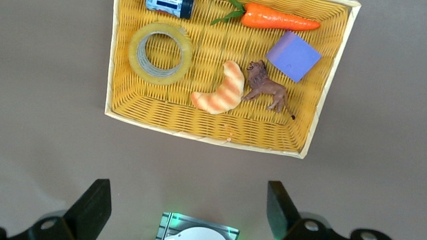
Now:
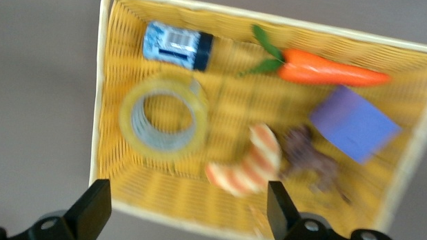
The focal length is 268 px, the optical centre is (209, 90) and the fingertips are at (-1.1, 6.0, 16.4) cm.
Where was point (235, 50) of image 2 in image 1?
[211, 5]
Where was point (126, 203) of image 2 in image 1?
[133, 118]
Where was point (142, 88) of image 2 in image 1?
[145, 31]
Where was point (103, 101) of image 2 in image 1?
[117, 40]
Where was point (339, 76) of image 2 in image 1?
[283, 22]
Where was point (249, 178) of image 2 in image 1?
[222, 98]
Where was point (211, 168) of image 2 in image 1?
[194, 94]
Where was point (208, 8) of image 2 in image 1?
out of view
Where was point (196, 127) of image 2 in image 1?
[183, 60]
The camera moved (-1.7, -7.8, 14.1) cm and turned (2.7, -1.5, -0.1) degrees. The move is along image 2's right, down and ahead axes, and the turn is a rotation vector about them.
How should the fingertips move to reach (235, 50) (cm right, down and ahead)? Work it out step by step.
Match in image 1: (211, 5)
Lens distortion: small
Corrected for the turn = (211, 5) rotated by (-2.7, 1.5, 0.1) degrees = (218, 19)
Parallax in y = 19 − 50 = -31 px
Pixels from centre = 19 − 90 = -71 px
Depth = (focal length × move down − pixels from centre × move ahead) ÷ parallax = (268 × (-7.8) − (-71) × 14.1) ÷ (-31) = (-2090.4 − (-1001.1)) ÷ (-31) = -1089.3 ÷ (-31) = 35.1 cm
Right of the camera = (x − centre x) × depth ÷ focal length = (235 − 209) × 35.1 ÷ 268 = 3.4 cm
Down from the camera = (y − centre y) × depth ÷ focal length = (50 − 90) × 35.1 ÷ 268 = -5.2 cm
Offset = (right, down, depth) − fingertips = (3.4, -5.2, 35.1) − (-1.1, 6.0, 16.4) = (4.5, -11.2, 18.7) cm
Between the fingers? no
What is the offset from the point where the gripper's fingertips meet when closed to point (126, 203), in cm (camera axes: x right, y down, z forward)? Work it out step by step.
Match in image 1: (133, 118)
Lens distortion: small
Corrected for the turn = (133, 118) rotated by (-2.7, 1.5, 0.1) degrees = (140, 130)
Parallax in y = 130 − 203 = -73 px
Pixels from centre = 130 − 90 = 40 px
Depth = (focal length × move down − pixels from centre × move ahead) ÷ parallax = (268 × (-7.8) − 40 × 14.1) ÷ (-73) = (-2090.4 − 564) ÷ (-73) = -2654.4 ÷ (-73) = 36.4 cm
Right of the camera ≈ -11.3 cm
Down from the camera ≈ 15.6 cm
Offset = (right, down, depth) − fingertips = (-11.3, 15.6, 36.4) − (-1.1, 6.0, 16.4) = (-10.2, 9.6, 20.0) cm
Between the fingers? no
